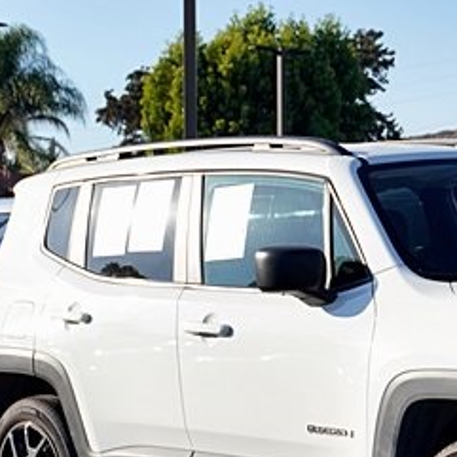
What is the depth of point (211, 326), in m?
6.21
